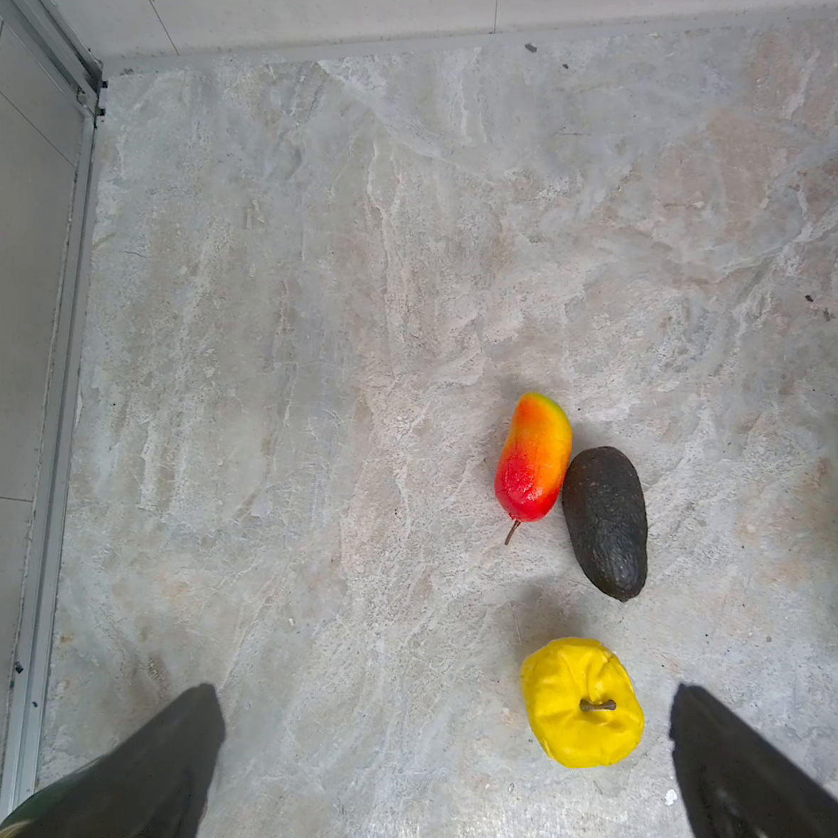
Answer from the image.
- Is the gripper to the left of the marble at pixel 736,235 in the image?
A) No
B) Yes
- B) Yes
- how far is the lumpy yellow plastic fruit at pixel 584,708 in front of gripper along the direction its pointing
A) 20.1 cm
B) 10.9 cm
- B) 10.9 cm
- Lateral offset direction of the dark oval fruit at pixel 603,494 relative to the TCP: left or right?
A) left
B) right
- B) right
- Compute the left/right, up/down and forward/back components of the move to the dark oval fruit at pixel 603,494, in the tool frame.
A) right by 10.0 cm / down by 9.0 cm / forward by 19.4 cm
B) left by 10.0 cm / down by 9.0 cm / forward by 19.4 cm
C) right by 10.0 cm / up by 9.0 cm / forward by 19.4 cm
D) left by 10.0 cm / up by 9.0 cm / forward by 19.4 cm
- A) right by 10.0 cm / down by 9.0 cm / forward by 19.4 cm
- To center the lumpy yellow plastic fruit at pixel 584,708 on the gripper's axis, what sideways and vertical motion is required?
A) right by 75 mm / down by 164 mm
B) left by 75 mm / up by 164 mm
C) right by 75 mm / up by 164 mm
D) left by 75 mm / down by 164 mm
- A) right by 75 mm / down by 164 mm
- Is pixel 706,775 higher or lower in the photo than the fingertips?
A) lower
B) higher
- A) lower
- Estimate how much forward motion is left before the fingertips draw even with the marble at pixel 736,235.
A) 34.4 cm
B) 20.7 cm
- A) 34.4 cm
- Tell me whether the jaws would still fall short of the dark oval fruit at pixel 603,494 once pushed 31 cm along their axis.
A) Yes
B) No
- B) No
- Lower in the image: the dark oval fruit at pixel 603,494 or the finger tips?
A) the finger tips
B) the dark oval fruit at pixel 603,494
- A) the finger tips
